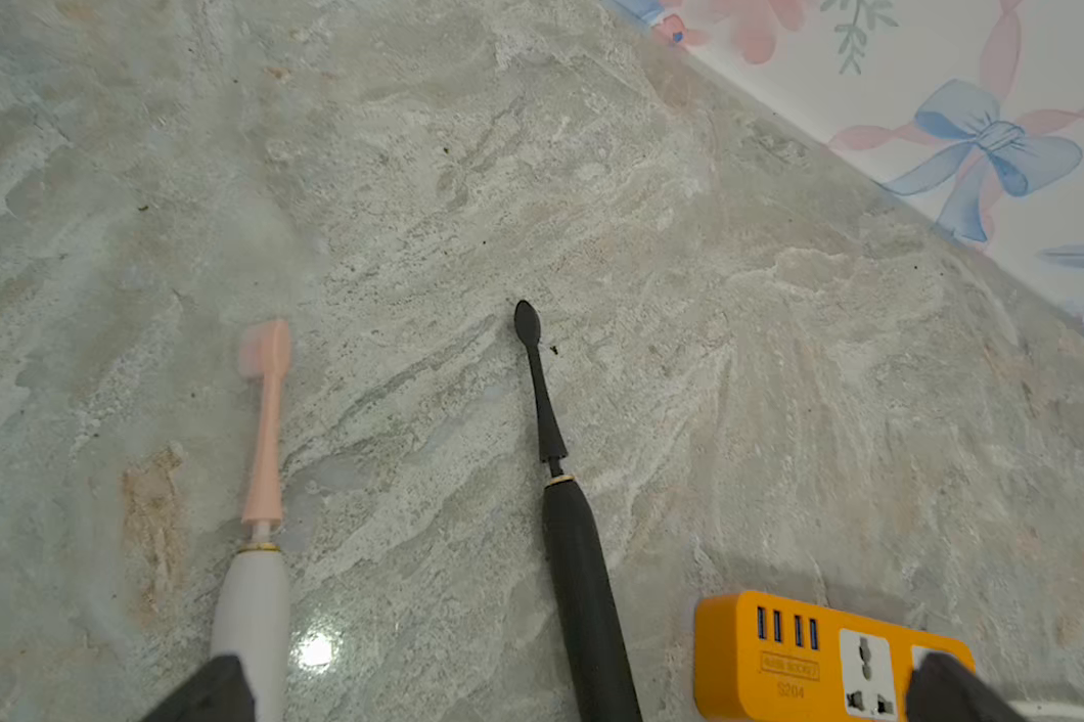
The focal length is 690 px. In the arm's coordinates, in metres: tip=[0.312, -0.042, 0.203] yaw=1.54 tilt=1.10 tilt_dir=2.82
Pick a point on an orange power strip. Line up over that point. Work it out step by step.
Orange power strip: at (785, 661)
Going straight down, the gripper lands at: (317, 719)
Gap right in the image ≈ 0.191 m
Gap up in the image ≈ 0.022 m
Image right, in the arm's axes = (cos(yaw), sin(yaw)) = (cos(1.54), sin(1.54)) = (0.031, 1.000)
Image up, in the arm's axes = (-sin(yaw), cos(yaw)) = (-1.000, 0.031)
Move = gap right × image right + gap up × image up = 0.191 × (0.031, 1.000) + 0.022 × (-1.000, 0.031) = (-0.016, 0.192) m
Goal = tip + move = (0.312, -0.042) + (-0.016, 0.192) = (0.296, 0.150) m
Length of the move = √((-0.016)² + 0.192²) = 0.193 m
Already lined up (within 0.02 m)? 0.193 ≥ 0.02, so no
